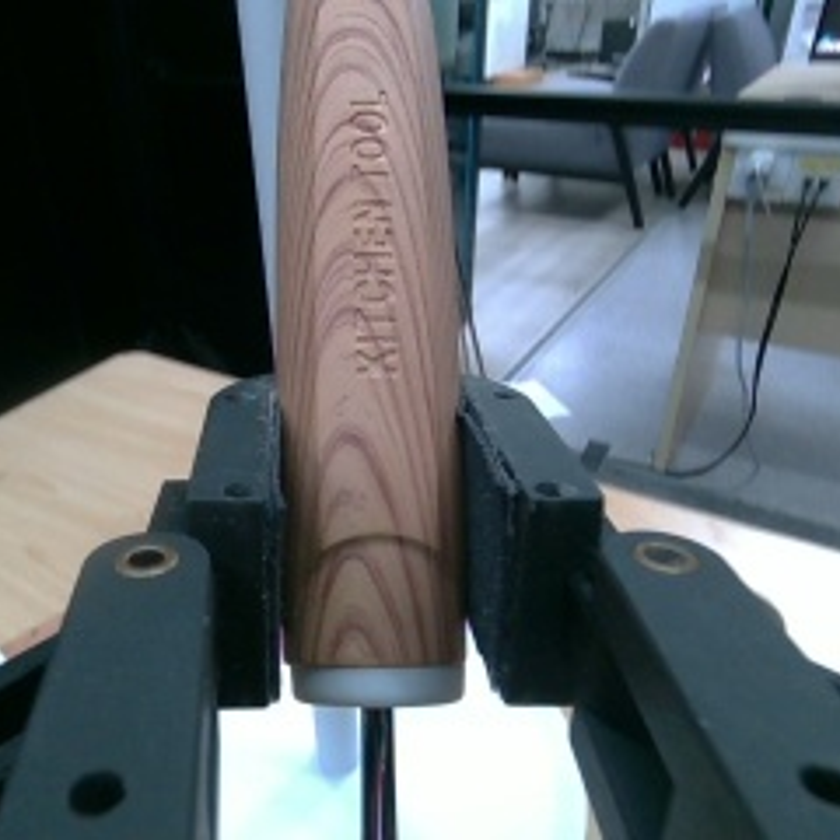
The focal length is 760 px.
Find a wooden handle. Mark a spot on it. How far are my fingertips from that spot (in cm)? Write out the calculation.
Where the fingertips would meet: at (380, 463), depth: about 11.2 cm
Wooden handle: at (365, 253), depth: about 9.4 cm
Forward = object depth - fingertip depth = 9.4 - 11.2 = -1.8 cm
Right of the fingertips: about -0.3 cm
Down from the fingertips: about -2.7 cm
Straight-line distance = sqrt(forward^2 + right^2 + down^2) = sqrt((-1.8)^2 + (-0.3)^2 + (-2.7)^2) = 3.3 cm
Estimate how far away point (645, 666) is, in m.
0.062
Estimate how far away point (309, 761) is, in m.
0.337
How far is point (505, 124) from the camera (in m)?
3.147
